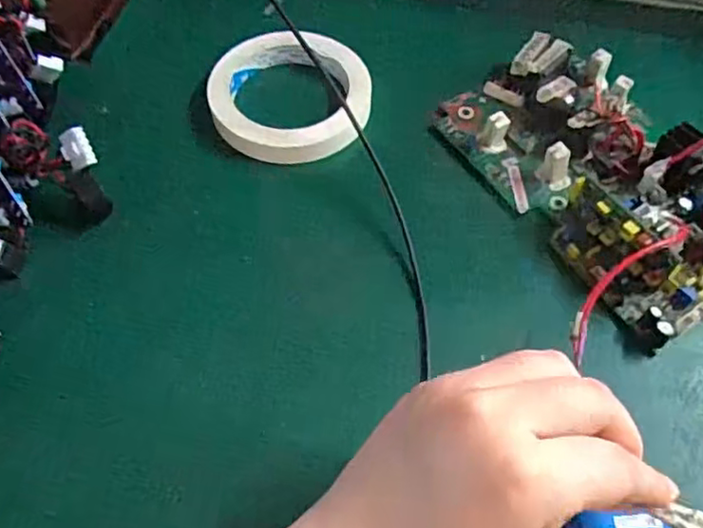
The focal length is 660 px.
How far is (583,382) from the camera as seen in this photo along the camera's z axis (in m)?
0.229

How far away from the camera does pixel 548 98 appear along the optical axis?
1.287 feet

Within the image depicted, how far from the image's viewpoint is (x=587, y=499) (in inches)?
7.81

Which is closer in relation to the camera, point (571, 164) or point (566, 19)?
point (571, 164)

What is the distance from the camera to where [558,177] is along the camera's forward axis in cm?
38.8

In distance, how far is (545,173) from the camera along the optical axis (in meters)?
0.391

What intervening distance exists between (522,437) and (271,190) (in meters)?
0.261

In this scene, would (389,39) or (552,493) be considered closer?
(552,493)

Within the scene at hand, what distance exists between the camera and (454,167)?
40.6 centimetres

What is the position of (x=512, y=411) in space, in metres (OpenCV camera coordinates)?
(0.051, 0.047, 0.208)

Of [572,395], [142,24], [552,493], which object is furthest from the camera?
[142,24]

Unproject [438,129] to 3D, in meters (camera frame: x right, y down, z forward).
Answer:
(0.055, -0.086, 0.417)

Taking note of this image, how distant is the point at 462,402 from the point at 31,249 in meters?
0.275

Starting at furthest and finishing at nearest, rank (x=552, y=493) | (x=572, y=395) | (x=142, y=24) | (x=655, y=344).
(x=142, y=24), (x=655, y=344), (x=572, y=395), (x=552, y=493)

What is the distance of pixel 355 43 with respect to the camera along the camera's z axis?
1.680 feet

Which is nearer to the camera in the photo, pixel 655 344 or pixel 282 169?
pixel 655 344

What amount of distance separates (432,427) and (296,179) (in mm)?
241

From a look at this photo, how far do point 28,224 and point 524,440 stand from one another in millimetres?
285

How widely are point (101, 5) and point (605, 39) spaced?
1.217 ft

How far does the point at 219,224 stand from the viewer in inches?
16.56

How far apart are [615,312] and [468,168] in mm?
122

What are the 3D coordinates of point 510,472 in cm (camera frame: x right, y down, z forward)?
(4.6, 6.1, 19.1)

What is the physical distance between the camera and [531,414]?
0.210 m
